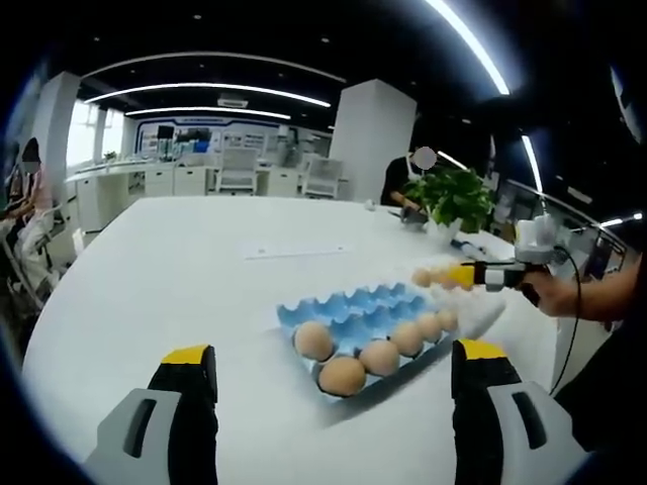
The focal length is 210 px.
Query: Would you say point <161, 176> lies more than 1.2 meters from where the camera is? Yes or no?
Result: Yes.
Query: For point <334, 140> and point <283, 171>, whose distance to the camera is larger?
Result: Point <334, 140>.
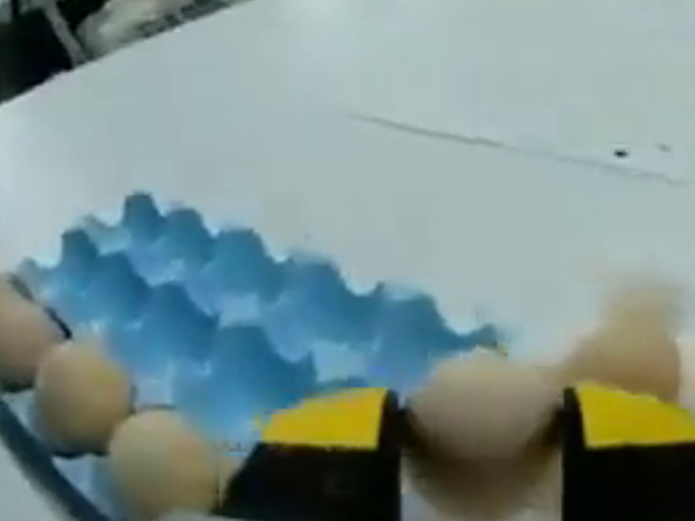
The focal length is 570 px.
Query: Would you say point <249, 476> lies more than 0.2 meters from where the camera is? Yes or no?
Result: No.
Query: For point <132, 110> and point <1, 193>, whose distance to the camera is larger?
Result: Point <132, 110>.
